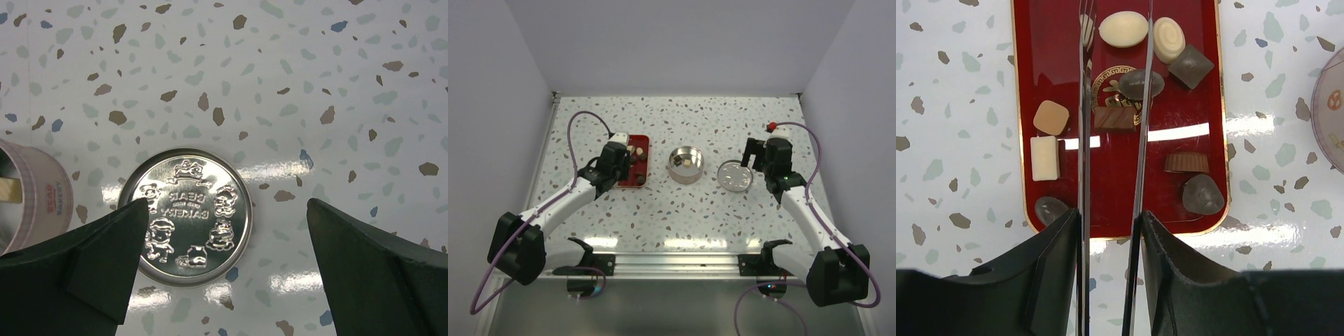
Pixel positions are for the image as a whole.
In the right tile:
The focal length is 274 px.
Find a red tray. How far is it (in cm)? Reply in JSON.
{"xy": [1064, 71], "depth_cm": 24.0}
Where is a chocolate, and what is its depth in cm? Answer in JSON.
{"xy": [1114, 118], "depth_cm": 22.2}
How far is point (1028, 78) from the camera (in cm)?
23.6
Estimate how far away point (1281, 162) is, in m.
0.233
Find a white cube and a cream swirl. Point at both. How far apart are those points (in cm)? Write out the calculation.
White cube: at (1046, 157), depth ~ 22.4 cm
Cream swirl: at (1168, 41), depth ~ 22.0 cm
Gap in the image plane ~ 13.7 cm
Depth gap = 22.4 - 22.0 = 0.4 cm
Distance = sqrt(gap in the image plane**2 + depth gap**2) = sqrt(13.7**2 + 0.4**2) = 13.7 cm
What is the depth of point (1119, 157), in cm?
23.8
